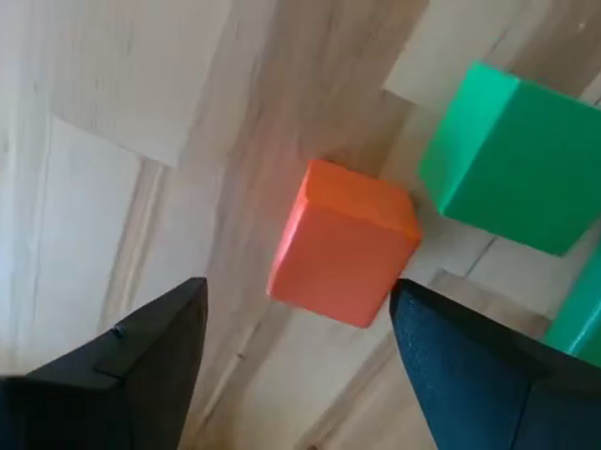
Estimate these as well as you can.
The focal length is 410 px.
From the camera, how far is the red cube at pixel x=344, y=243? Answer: Roughly 9.9 cm.
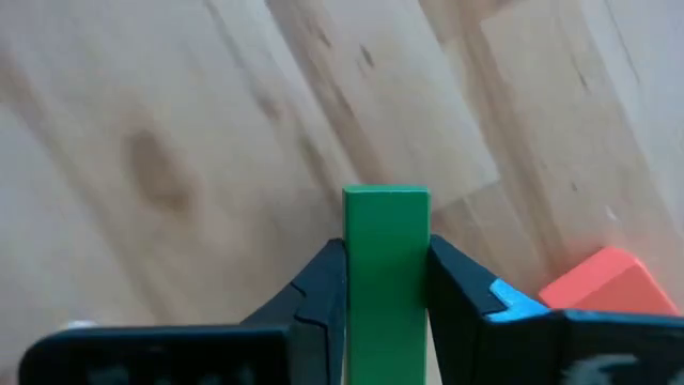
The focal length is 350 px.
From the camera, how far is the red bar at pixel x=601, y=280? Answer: Roughly 11.0 cm.
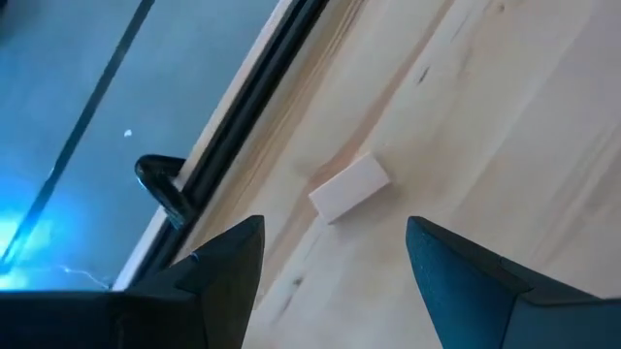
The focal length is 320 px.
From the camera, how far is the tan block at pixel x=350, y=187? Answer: Roughly 24.6 cm.
